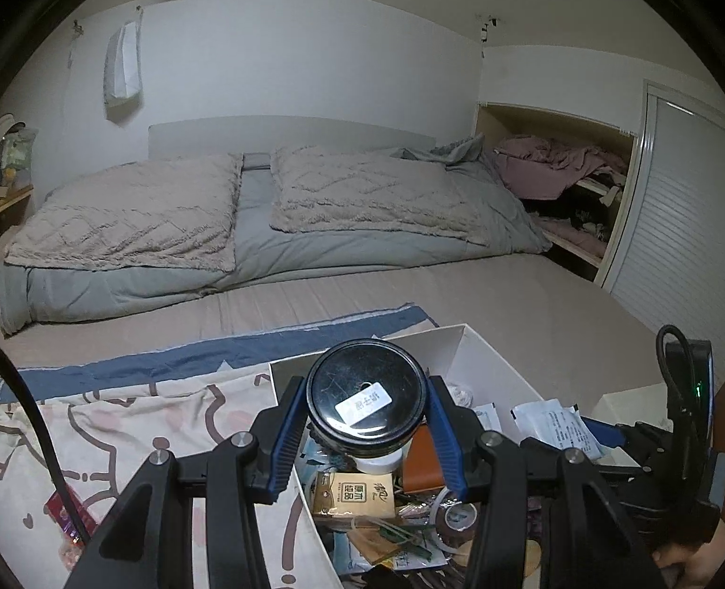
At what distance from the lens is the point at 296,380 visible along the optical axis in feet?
0.356

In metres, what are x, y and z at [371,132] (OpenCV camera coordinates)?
(0.035, -0.630, 0.998)

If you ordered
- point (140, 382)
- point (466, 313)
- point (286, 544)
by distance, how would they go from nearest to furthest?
point (286, 544) < point (140, 382) < point (466, 313)

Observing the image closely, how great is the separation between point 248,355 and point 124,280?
1.258 feet

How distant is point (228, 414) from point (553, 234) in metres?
1.224

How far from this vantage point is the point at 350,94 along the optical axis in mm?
896

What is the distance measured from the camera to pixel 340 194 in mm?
732

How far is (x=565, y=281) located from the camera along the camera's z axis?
0.798 m

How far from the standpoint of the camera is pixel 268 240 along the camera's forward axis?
654mm

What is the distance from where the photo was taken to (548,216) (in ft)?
3.385

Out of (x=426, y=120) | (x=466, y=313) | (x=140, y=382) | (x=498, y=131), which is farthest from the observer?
(x=498, y=131)

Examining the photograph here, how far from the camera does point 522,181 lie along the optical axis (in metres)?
1.013

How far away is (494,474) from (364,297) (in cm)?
58.1

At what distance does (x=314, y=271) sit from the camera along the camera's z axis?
0.700m

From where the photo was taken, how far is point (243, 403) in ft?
1.114

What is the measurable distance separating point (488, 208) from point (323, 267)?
663mm

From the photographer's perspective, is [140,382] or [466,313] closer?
[140,382]

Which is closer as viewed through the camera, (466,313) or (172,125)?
(466,313)

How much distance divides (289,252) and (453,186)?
63.3cm

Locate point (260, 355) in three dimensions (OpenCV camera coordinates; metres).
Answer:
(-0.154, 0.091, 0.410)

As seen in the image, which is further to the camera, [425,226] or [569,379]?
[425,226]

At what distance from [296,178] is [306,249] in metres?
0.215

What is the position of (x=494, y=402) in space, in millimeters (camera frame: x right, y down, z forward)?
(169, 136, 325)
